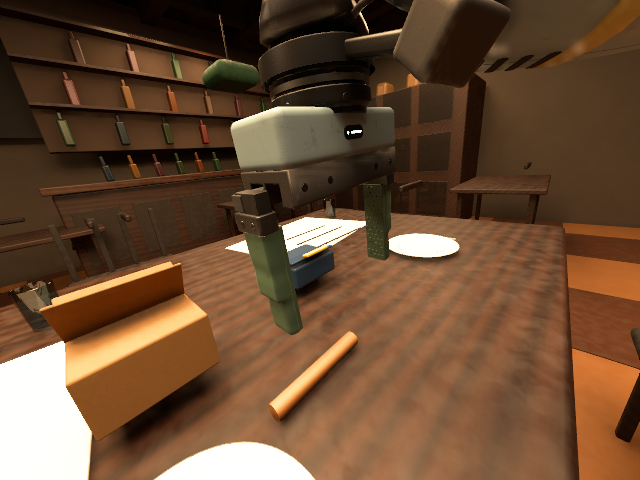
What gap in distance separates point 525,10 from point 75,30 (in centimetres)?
449.0

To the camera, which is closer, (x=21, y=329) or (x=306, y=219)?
(x=21, y=329)

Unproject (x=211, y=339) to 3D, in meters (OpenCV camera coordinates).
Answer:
(-0.164, 0.150, 0.356)

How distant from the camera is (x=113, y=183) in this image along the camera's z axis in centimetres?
229.9

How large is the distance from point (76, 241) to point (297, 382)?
2944mm

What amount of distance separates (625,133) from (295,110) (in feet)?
14.611

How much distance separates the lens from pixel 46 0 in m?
2.527

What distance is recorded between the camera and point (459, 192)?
224.6 cm

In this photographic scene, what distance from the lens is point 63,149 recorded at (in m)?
2.772

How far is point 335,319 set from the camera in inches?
20.36

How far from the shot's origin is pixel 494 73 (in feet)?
10.683

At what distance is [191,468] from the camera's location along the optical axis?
26.8 centimetres

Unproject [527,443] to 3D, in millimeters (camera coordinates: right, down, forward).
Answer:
(239, 235, 272)

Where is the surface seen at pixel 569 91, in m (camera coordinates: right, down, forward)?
(3.016, -1.795, 2.854)

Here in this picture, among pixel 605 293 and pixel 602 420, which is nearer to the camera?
pixel 602 420

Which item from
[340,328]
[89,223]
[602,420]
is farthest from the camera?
[89,223]

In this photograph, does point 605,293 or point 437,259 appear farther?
point 605,293

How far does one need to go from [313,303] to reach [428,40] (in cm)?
55.5

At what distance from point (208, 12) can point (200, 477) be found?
4519 millimetres

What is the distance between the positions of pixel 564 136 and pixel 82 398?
4569mm

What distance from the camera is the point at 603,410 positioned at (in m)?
0.993

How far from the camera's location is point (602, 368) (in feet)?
3.842

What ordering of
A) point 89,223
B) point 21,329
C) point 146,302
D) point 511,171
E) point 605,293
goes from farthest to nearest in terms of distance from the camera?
point 511,171 → point 605,293 → point 89,223 → point 21,329 → point 146,302
